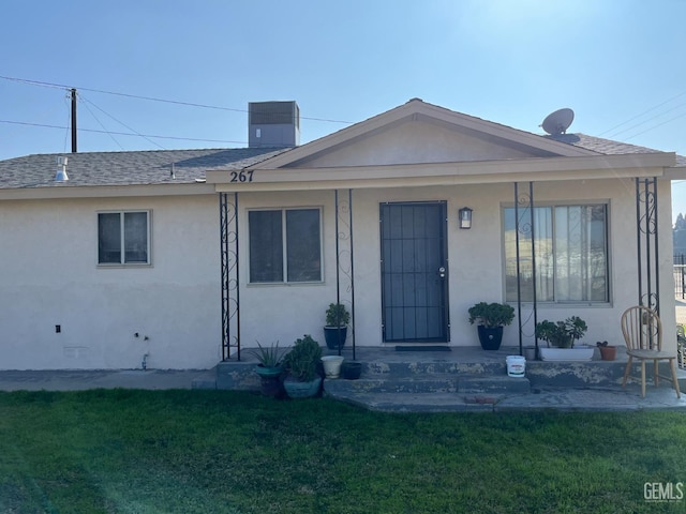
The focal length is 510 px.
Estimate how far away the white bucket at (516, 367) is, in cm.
608.6
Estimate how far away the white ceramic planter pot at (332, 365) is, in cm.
637.5
